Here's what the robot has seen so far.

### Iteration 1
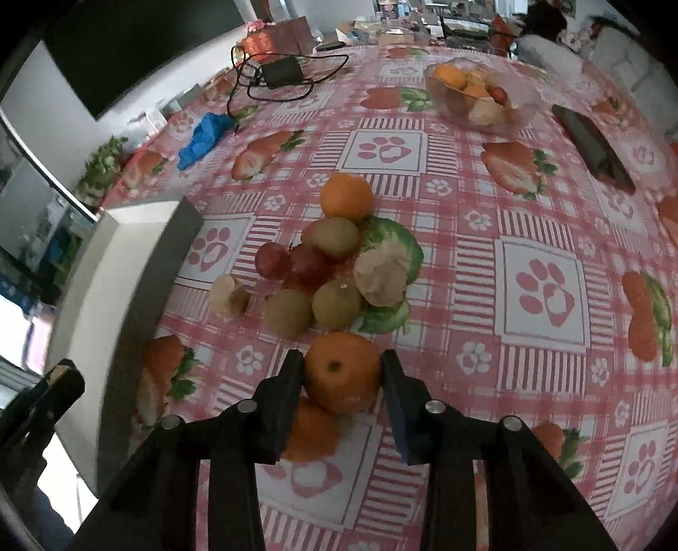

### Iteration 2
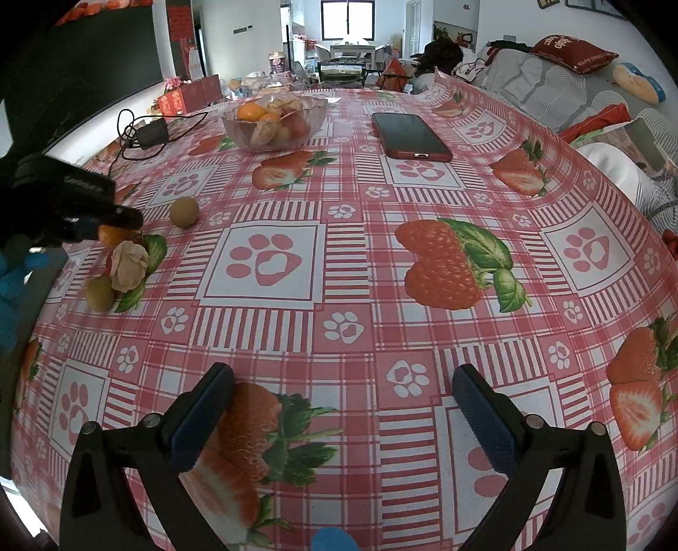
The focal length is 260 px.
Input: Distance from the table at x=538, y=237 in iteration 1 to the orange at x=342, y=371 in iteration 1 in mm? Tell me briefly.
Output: 158 millimetres
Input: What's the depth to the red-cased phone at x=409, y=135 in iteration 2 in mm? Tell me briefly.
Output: Looks like 266 millimetres.
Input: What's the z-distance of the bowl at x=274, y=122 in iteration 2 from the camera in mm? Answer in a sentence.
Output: It's about 222 millimetres away.
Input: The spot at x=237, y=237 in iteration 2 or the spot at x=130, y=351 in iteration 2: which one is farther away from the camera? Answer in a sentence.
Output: The spot at x=237, y=237 in iteration 2 is farther.
